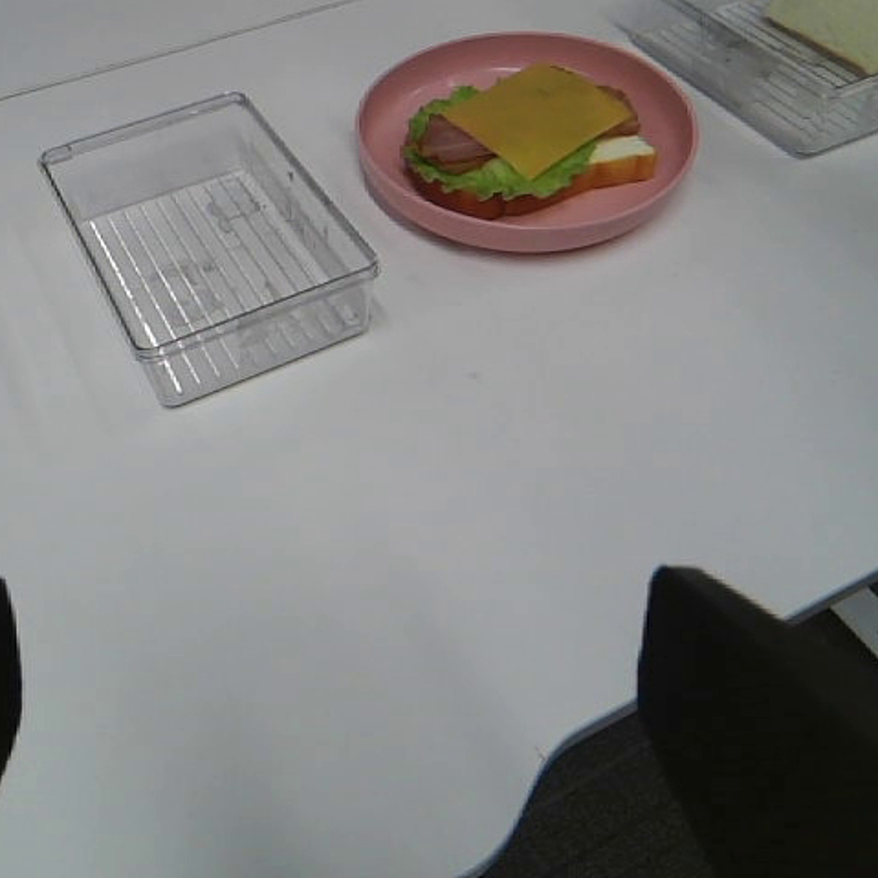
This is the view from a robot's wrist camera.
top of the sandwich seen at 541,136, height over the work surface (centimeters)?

3.9

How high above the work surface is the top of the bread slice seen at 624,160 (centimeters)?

2.6

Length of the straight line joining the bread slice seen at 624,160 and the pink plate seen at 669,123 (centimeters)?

5.1

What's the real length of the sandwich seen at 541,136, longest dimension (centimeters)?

14.4

